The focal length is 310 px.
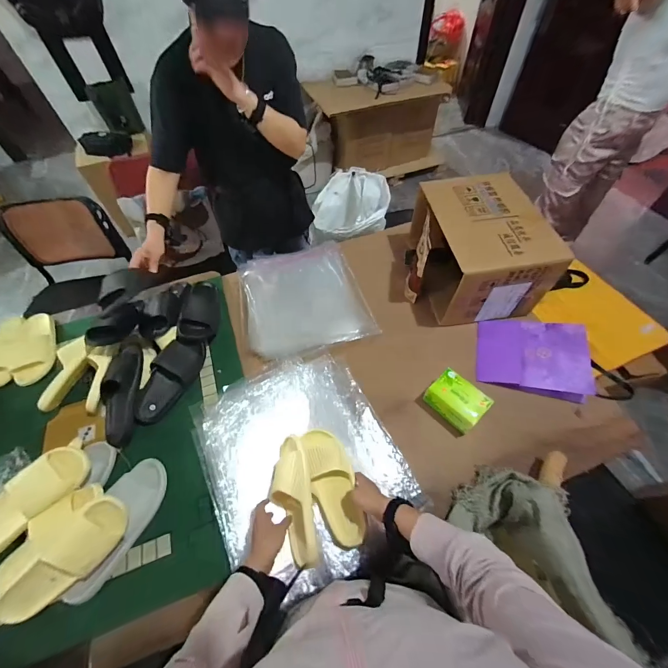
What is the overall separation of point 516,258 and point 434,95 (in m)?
1.59

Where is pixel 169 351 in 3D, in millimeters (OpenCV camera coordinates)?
(-436, 47, 812)

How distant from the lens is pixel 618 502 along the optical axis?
0.85m

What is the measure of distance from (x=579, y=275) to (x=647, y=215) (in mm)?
1157

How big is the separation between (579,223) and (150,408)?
6.498ft

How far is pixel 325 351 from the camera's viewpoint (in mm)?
864

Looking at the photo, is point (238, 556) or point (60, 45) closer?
point (238, 556)

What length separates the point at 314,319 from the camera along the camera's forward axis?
921 mm

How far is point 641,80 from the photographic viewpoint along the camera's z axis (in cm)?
104.4

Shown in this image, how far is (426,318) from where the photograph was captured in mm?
967

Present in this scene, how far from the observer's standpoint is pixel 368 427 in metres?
0.74

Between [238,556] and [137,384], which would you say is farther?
[137,384]

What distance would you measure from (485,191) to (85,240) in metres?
1.65

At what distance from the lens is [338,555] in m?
0.61

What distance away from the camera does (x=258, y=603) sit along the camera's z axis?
44.9 cm

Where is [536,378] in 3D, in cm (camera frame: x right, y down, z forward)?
(51.1, 11.2, 77.2)

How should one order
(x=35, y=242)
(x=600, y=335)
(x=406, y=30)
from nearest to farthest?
(x=600, y=335) → (x=35, y=242) → (x=406, y=30)

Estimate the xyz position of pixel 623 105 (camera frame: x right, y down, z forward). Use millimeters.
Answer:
(1049, -829, 1108)

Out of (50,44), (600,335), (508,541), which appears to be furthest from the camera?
(50,44)

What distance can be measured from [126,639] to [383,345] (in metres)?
0.92

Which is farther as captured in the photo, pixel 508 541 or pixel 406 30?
pixel 406 30

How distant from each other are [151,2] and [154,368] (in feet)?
6.57

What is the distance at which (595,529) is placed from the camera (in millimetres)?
911
